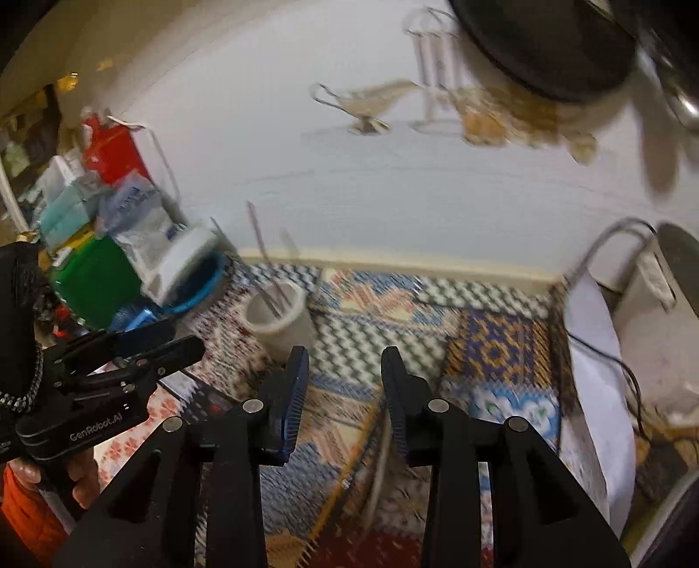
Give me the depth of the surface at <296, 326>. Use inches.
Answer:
about 13.6 in
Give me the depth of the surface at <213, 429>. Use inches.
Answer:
about 2.7 in
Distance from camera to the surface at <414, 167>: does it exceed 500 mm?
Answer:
no
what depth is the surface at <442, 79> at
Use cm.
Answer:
about 21.9 cm
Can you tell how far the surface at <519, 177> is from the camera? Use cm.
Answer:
about 26.7 cm
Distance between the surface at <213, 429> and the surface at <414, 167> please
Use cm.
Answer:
about 34.6 cm
